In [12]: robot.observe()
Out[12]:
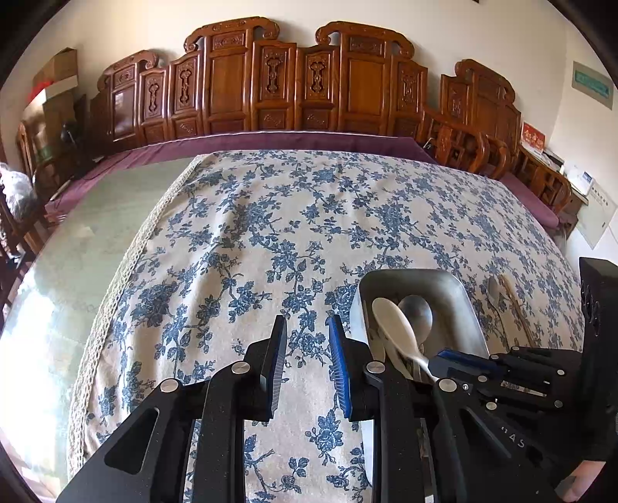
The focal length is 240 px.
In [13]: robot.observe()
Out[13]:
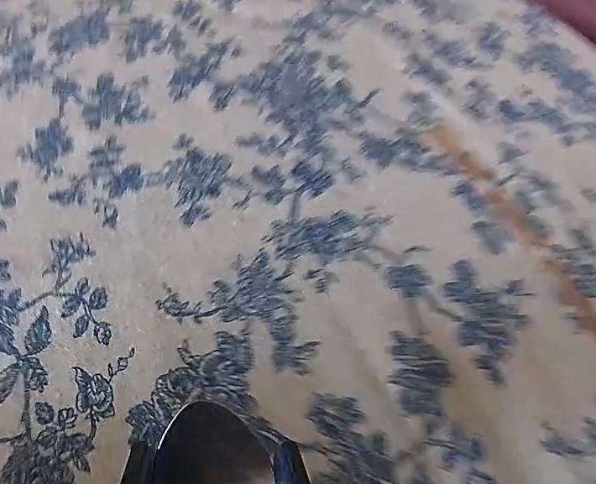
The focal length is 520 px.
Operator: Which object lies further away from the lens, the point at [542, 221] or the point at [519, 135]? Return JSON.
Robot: {"estimate": "point at [519, 135]"}
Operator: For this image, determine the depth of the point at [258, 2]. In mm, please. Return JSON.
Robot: {"estimate_mm": 368}
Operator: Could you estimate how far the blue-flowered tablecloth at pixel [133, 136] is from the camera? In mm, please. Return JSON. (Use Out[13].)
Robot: {"estimate_mm": 251}
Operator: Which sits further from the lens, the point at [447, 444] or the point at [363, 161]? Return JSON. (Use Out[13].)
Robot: {"estimate": "point at [363, 161]"}
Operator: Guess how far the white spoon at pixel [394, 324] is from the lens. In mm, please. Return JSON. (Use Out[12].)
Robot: {"estimate_mm": 198}
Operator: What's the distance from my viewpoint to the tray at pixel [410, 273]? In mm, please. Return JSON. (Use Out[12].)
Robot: {"estimate_mm": 232}
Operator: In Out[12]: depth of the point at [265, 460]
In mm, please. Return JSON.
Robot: {"estimate_mm": 147}
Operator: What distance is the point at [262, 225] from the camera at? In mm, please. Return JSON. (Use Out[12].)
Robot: {"estimate_mm": 350}
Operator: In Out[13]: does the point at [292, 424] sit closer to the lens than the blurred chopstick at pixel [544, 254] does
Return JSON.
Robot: {"estimate": true}
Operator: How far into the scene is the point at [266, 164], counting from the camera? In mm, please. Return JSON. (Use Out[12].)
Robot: {"estimate_mm": 480}
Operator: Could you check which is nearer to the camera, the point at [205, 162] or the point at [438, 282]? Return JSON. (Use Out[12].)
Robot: {"estimate": "point at [438, 282]"}
